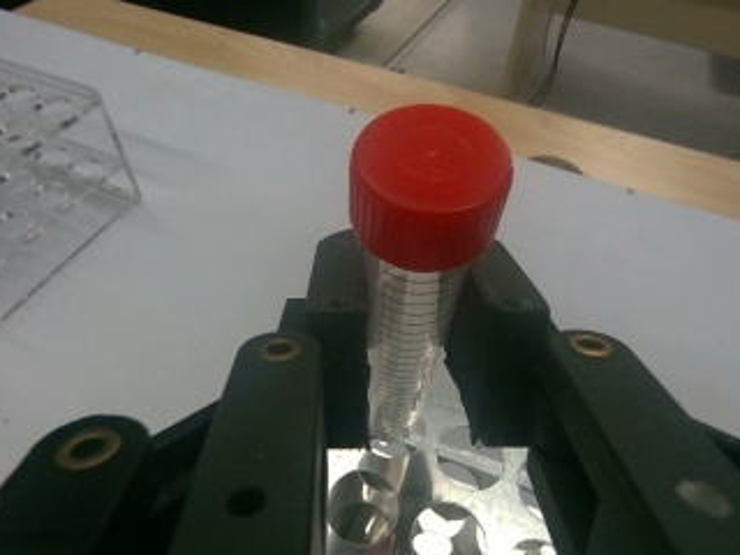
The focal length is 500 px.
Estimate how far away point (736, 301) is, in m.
0.27
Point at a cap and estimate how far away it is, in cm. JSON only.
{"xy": [428, 160], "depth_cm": 6.0}
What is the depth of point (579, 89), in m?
1.72
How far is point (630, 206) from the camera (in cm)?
31.6
